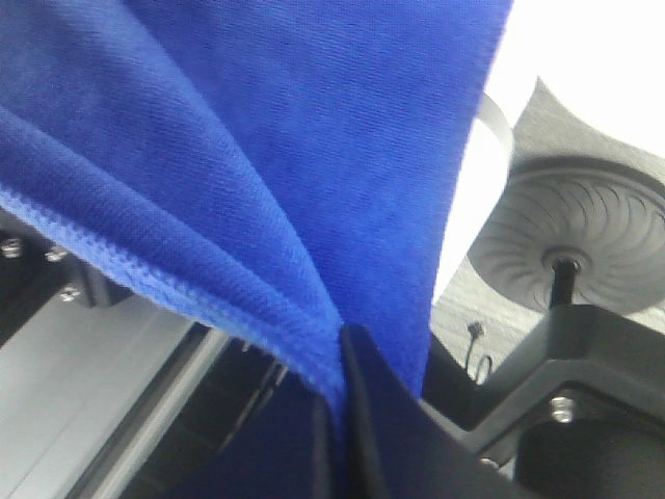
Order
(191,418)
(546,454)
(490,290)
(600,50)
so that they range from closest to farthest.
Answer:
1. (600,50)
2. (546,454)
3. (191,418)
4. (490,290)

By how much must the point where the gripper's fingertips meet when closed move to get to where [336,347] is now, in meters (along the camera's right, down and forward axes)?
(0.001, -0.008, -0.015)

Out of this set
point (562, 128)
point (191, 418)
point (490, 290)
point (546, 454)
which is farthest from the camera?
point (490, 290)

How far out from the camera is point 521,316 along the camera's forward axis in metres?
1.483

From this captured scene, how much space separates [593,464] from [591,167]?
3.121 feet

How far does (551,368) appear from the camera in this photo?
196 mm

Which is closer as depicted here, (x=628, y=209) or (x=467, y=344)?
(x=628, y=209)

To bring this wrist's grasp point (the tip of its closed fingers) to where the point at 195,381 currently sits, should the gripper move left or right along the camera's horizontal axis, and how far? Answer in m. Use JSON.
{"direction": "left", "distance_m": 0.100}

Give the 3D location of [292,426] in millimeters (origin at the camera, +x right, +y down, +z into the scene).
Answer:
(-6, 29, 77)

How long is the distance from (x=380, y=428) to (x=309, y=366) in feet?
0.074

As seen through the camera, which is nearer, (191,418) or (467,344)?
(191,418)

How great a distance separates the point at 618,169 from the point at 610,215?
9.7 cm

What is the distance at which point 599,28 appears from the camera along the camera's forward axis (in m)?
0.140

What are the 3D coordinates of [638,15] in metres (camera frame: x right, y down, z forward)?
(0.078, -0.056, 0.135)

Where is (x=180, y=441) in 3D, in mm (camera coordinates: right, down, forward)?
(-99, 136, 341)

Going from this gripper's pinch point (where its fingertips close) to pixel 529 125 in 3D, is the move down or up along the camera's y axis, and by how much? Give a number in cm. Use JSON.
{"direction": "up", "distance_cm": 24.2}

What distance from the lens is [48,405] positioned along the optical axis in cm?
34.4

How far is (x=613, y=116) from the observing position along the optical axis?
0.152m

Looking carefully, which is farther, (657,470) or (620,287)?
(620,287)

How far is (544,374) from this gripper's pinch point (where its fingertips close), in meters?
0.116

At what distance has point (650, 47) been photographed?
0.138 metres

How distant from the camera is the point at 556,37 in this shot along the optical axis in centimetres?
14.6

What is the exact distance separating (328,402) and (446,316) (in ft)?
5.245

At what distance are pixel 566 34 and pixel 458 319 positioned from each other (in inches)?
60.49

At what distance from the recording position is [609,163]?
1.020 m

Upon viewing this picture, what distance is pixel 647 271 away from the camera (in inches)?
43.55

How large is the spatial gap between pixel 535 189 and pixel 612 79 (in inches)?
39.20
